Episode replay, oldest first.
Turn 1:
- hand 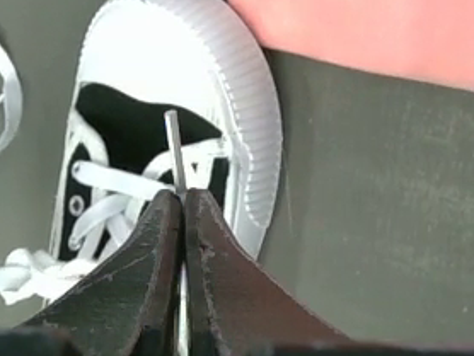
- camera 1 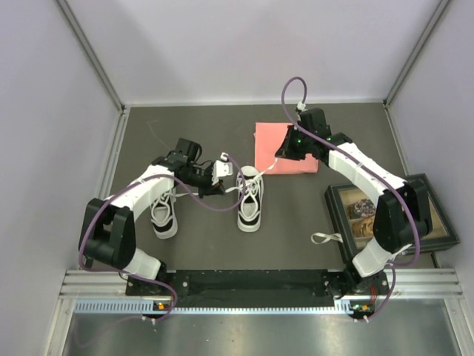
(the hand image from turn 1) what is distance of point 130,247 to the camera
Roughly 10.7 cm.
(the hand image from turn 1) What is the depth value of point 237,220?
Roughly 28.3 cm.
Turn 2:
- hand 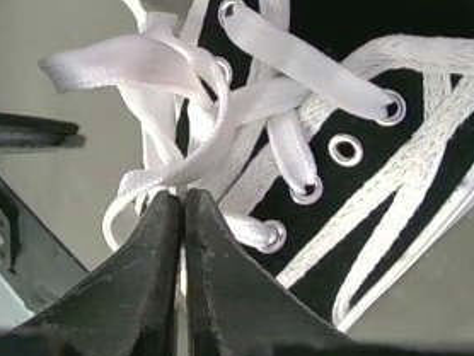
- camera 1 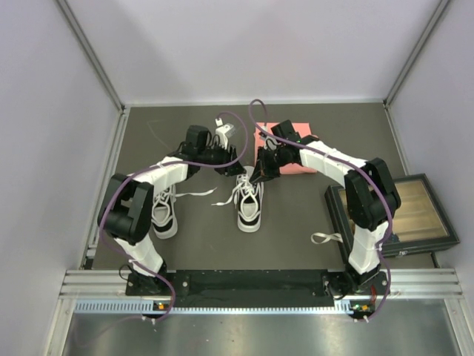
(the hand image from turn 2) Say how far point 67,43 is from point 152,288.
Roughly 25.1 cm.
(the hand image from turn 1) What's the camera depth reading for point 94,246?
Roughly 28.1 cm.
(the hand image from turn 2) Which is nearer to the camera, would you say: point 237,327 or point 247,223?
Point 237,327.
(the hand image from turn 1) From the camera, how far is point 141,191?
Roughly 27.7 cm.
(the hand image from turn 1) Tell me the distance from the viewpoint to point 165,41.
Roughly 26.7 cm.
